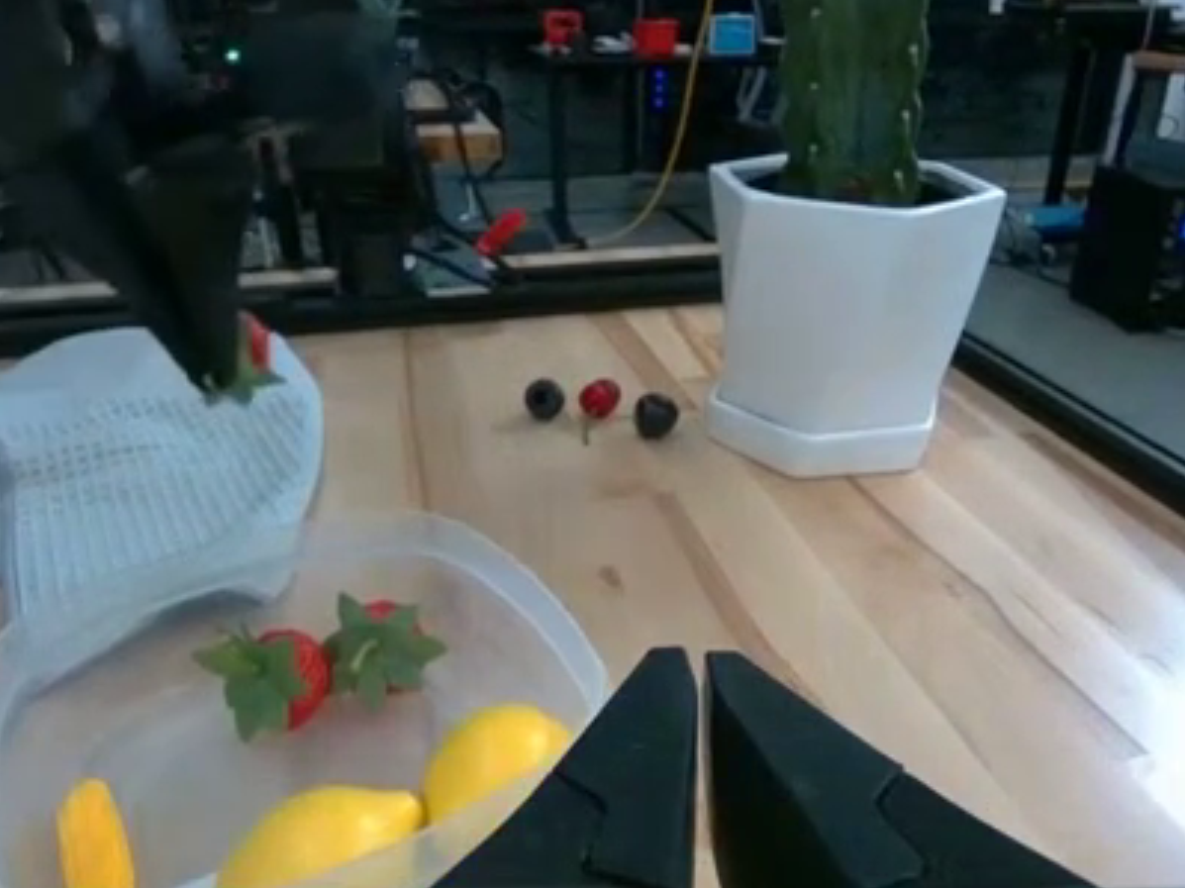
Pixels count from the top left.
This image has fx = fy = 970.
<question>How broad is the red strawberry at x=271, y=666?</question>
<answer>3.3 cm</answer>
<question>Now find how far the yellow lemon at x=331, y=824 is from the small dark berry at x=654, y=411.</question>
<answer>32.6 cm</answer>
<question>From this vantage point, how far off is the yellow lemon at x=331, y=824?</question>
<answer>22.0 cm</answer>
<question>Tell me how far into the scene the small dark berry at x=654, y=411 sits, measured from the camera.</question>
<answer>50.9 cm</answer>
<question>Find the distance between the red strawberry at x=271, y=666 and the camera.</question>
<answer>30.5 cm</answer>
